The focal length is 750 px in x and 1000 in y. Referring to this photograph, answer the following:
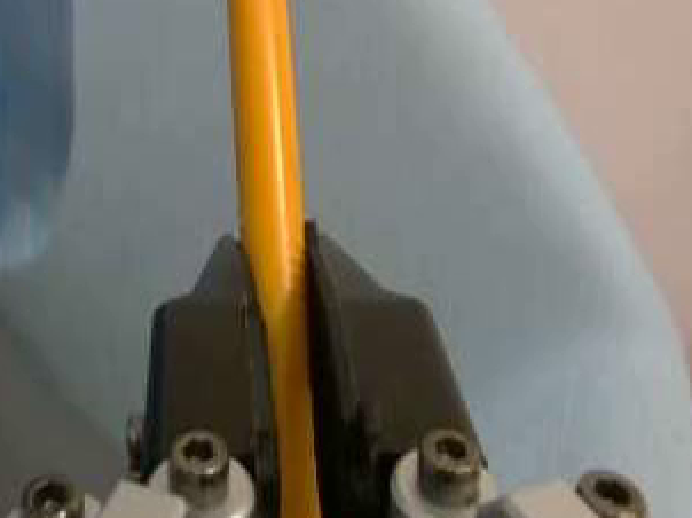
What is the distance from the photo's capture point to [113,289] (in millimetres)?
532

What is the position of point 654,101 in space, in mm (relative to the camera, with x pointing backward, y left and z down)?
(-632, -233, -90)

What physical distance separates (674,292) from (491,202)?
0.212 m

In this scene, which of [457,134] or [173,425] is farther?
[457,134]

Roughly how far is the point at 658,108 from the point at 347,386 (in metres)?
0.593

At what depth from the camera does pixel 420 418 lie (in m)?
0.096

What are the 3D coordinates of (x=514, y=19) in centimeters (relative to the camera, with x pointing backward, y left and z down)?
(-61.6, -12.6, -13.9)

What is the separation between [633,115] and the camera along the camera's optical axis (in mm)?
634

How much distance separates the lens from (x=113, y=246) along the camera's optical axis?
52.5 cm

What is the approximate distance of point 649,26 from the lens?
0.618 metres

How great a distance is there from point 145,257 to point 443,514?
0.470 m

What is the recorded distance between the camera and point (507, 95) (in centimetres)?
56.5

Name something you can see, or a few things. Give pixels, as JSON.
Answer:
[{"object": "orange hanger", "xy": [266, 85]}]

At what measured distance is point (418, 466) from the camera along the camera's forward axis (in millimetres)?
90

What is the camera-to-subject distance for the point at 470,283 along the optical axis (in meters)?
0.552

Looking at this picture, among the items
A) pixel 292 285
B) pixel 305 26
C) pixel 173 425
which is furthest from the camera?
pixel 305 26

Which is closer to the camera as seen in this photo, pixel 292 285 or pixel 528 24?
pixel 292 285

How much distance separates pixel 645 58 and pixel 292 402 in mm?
570
